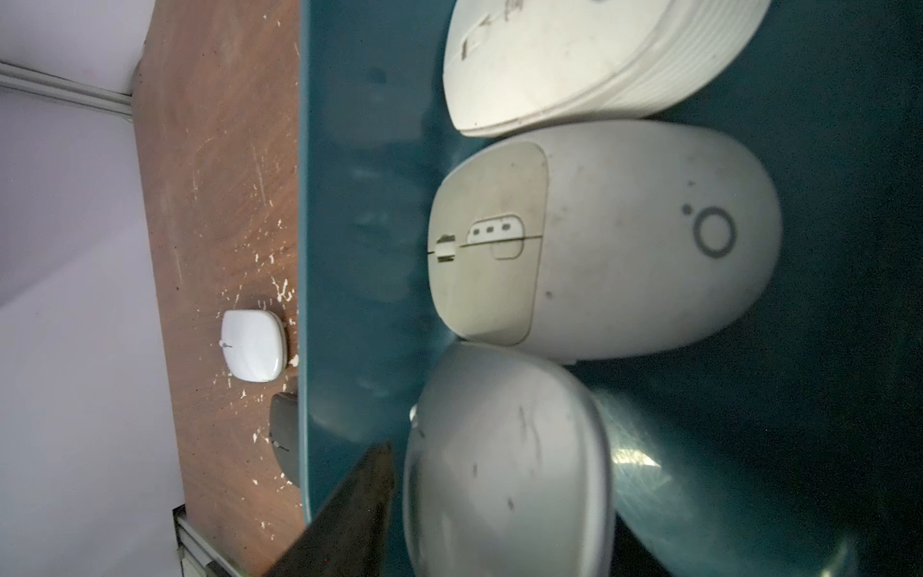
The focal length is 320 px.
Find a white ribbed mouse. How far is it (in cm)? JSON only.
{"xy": [575, 60], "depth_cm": 8.4}
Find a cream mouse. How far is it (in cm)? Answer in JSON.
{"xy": [624, 239], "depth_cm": 7.4}
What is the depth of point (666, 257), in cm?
7.1
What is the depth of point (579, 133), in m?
0.083
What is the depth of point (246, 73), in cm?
27.7
